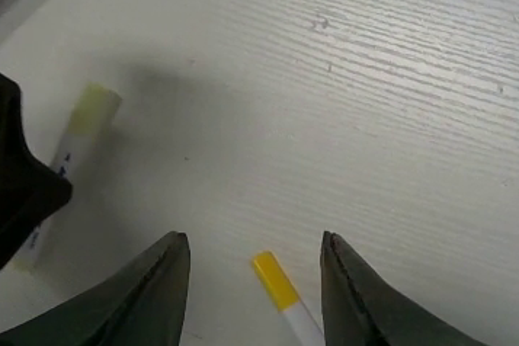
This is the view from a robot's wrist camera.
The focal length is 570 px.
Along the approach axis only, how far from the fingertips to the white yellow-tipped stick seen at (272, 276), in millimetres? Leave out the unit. 65
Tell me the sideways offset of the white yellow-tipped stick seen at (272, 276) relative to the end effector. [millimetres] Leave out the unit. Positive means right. 3
